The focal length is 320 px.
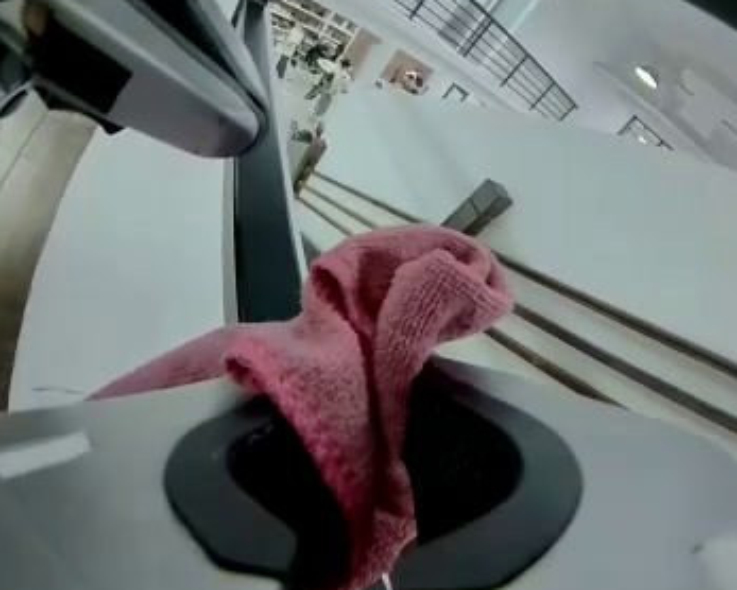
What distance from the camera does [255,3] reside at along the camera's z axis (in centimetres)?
29.4

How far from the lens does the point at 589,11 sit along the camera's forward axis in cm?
330.9

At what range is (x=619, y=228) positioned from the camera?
1.037 metres

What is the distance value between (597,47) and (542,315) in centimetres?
666.8

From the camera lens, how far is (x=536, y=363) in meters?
1.318

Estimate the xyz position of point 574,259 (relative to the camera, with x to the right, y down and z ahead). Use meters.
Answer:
(0.850, -0.105, 1.190)

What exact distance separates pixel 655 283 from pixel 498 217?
2.517 ft

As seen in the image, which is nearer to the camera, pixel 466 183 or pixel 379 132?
pixel 466 183

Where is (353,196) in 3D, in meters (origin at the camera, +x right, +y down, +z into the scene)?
(-0.126, -0.785, 2.489)

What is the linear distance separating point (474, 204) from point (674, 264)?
0.899 metres

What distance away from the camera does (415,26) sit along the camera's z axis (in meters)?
3.213

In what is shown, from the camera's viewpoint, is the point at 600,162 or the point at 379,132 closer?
the point at 600,162

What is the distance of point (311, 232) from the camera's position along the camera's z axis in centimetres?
304.7

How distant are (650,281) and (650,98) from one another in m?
6.421

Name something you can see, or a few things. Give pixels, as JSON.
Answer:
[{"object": "cloth", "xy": [381, 346]}]

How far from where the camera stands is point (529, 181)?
52.61 inches

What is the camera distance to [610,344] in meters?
1.078

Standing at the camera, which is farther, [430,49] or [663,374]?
[430,49]
